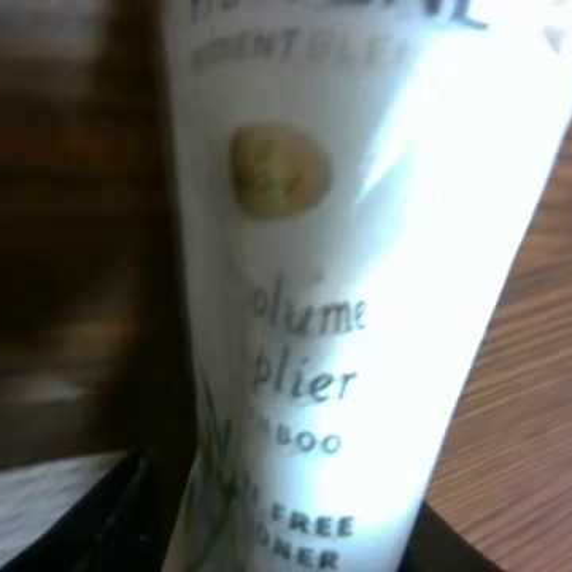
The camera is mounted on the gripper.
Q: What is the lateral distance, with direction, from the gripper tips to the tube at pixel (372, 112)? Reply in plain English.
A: Close to 0.5 inches to the right.
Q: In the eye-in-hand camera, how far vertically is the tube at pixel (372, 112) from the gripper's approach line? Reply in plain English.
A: Looks like 2.6 inches up.
